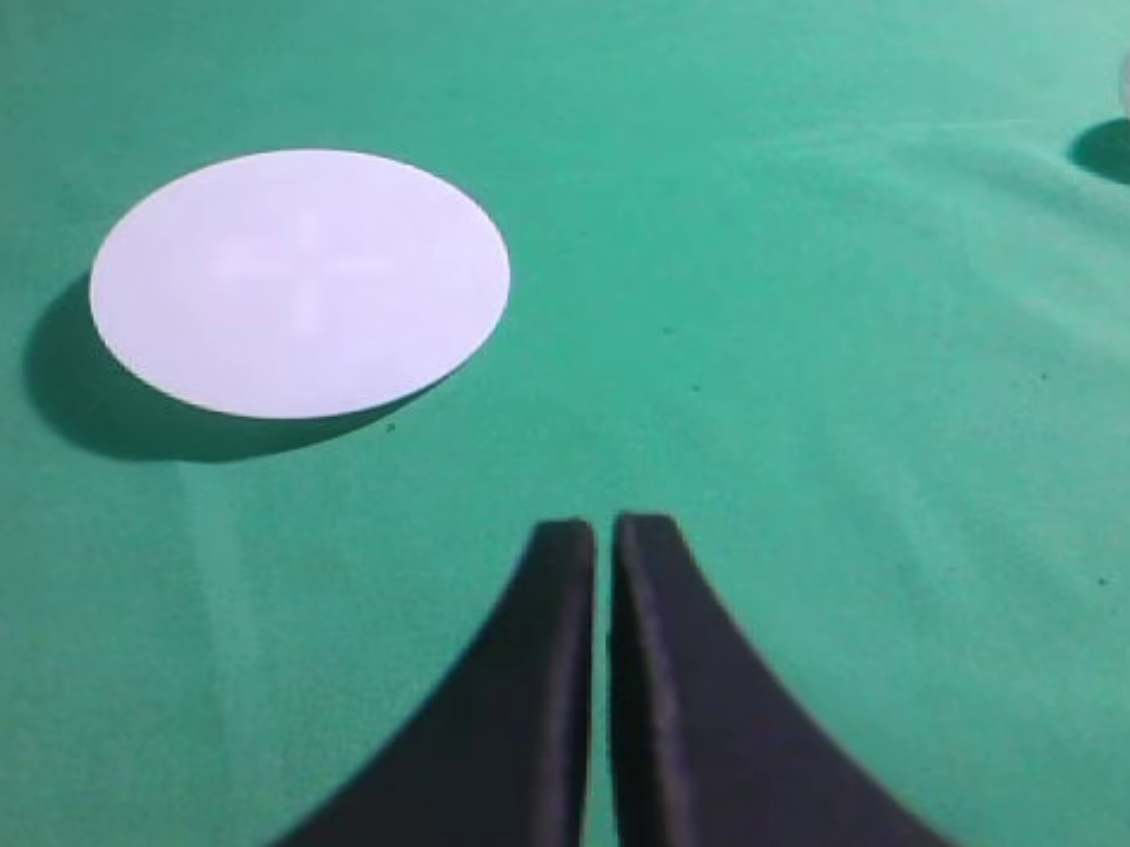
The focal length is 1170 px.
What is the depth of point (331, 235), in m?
0.333
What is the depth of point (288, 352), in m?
0.297
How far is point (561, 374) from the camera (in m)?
0.296
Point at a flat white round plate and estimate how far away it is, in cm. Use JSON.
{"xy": [298, 281], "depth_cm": 31.8}
